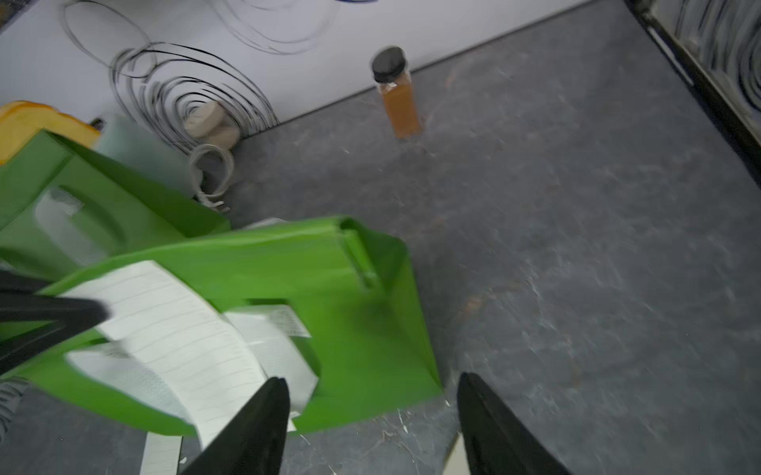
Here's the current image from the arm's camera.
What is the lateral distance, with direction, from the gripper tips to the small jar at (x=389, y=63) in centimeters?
Right by 1.7 cm.
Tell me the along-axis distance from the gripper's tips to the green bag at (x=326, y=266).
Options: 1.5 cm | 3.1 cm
3.1 cm
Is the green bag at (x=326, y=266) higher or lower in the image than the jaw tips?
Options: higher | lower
higher
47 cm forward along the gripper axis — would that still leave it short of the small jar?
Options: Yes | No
No
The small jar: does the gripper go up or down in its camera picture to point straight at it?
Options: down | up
up
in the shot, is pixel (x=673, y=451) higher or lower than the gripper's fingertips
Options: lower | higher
lower
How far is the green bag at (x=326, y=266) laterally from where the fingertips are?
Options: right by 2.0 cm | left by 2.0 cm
left by 2.0 cm
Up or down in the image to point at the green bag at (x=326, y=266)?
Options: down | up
up
